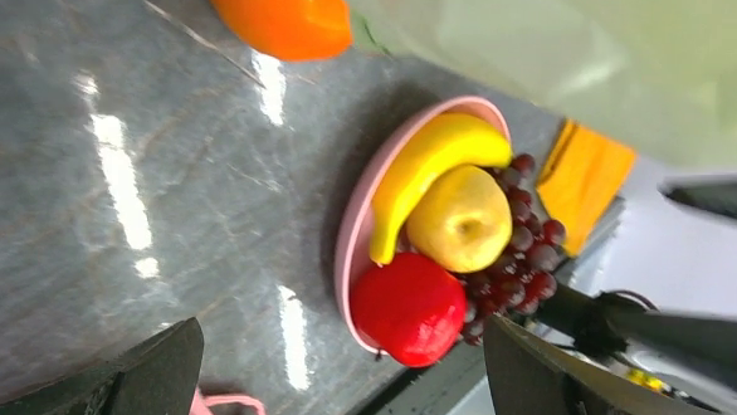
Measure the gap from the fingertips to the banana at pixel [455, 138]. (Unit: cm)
20.0
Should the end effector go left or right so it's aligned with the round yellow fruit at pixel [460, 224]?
right
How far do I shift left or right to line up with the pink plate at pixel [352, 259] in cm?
right by 0.6
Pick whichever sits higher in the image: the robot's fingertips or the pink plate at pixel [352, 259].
the pink plate at pixel [352, 259]
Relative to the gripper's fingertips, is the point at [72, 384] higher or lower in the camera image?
lower
